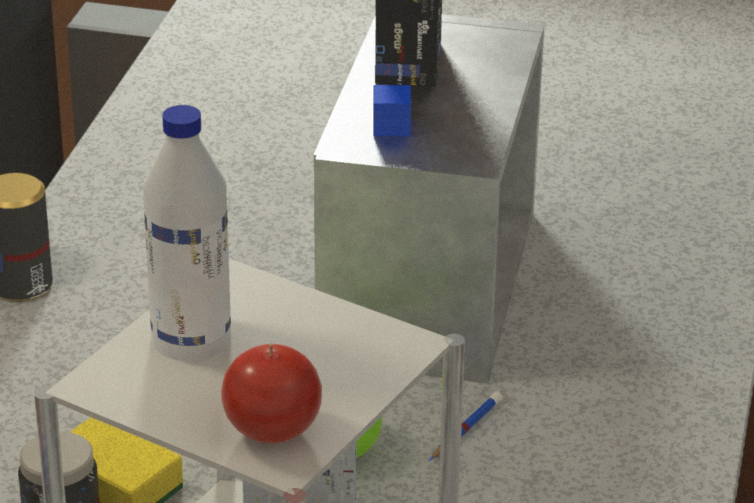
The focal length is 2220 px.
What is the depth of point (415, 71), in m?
2.22
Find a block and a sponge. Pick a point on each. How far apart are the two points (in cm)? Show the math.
Block: pixel (391, 110), depth ≈ 212.6 cm
Sponge: pixel (131, 465), depth ≈ 203.0 cm
Gap in the image plane ≈ 40.8 cm
Depth gap = 212.6 − 203.0 = 9.6 cm
Distance = √(gap in the image plane² + depth gap²) = √(40.8² + 9.6²) = 41.9 cm
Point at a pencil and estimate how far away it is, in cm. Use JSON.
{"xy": [475, 417], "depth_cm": 214.4}
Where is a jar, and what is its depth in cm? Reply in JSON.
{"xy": [74, 471], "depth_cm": 193.1}
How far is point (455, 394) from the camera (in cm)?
185.2
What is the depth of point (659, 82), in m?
2.73
